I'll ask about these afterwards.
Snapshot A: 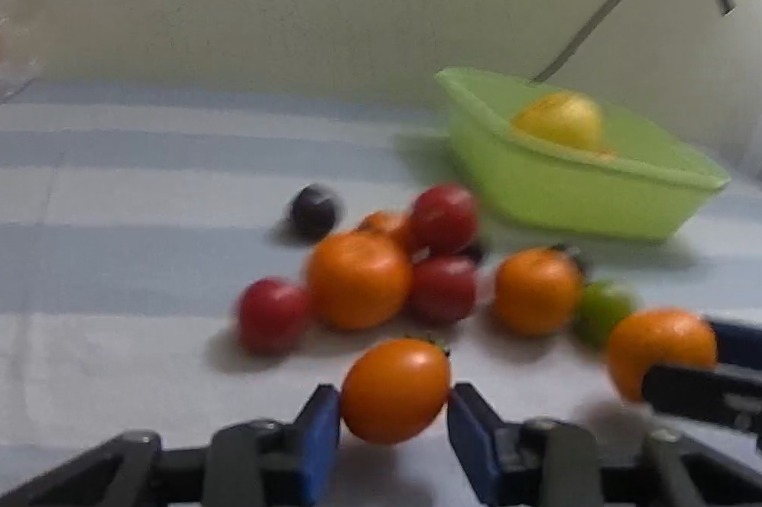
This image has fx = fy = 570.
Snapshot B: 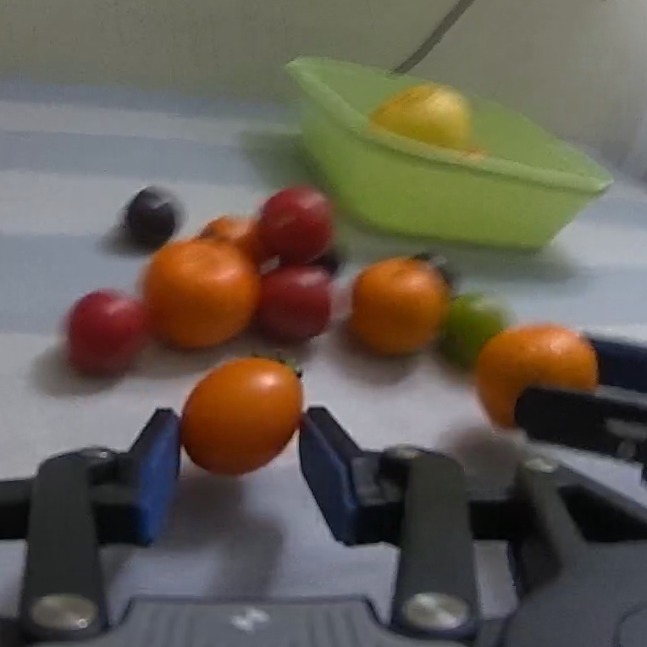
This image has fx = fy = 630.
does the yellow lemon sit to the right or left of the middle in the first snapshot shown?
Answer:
Right
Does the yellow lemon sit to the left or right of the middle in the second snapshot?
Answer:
Right
